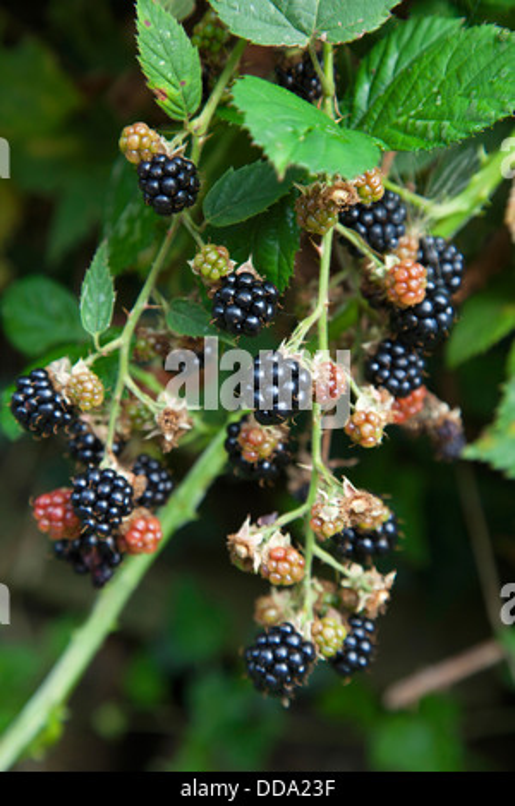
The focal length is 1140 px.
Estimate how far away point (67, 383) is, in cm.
31.0
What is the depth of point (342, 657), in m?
0.328
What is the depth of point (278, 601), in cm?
33.1
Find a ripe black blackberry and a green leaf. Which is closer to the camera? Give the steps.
Ripe black blackberry: at (280, 661), depth ≈ 30.9 cm
Green leaf: at (301, 131), depth ≈ 27.6 cm
Comparison: 27.6 < 30.9
Answer: green leaf
